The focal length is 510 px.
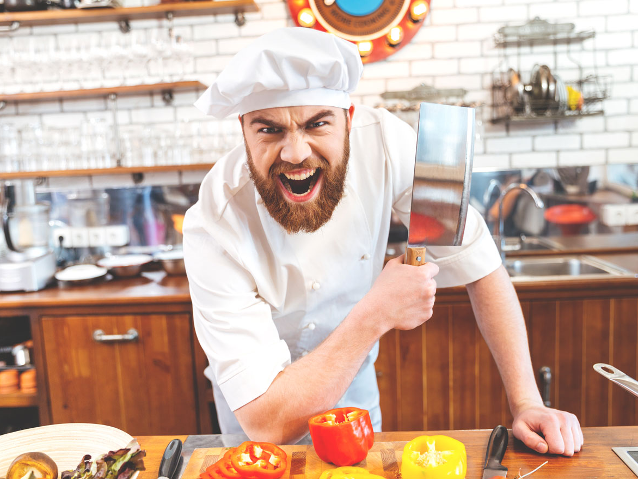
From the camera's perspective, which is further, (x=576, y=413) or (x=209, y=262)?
(x=576, y=413)

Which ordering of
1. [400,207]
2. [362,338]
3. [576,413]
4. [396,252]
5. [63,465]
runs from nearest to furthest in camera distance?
[63,465]
[362,338]
[400,207]
[576,413]
[396,252]

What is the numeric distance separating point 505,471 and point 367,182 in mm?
797

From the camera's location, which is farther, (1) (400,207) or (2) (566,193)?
(2) (566,193)

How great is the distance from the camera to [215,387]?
1664 mm

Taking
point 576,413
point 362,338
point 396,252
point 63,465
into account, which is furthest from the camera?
point 396,252

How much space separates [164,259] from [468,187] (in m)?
1.96

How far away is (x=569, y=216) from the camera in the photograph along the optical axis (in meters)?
2.82

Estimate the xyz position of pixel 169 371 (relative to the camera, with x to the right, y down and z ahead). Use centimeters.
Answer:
(-68, 60, 231)

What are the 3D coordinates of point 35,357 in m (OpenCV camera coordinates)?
(-1.31, 0.54, 2.33)

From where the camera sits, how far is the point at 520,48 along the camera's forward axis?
2.82 meters

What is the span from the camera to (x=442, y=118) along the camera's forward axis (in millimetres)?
1063

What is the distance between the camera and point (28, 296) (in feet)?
7.81

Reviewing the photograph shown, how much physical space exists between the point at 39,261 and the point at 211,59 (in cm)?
143

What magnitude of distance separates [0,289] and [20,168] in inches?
31.3

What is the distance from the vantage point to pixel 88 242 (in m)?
2.97

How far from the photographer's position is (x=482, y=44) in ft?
9.25

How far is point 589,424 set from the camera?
2.26m

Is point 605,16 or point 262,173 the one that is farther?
point 605,16

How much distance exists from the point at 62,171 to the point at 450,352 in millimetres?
2249

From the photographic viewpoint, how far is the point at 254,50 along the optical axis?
42.6 inches

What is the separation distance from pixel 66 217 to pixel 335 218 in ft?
7.30

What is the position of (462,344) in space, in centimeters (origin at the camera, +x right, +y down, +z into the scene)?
(64, 47, 227)
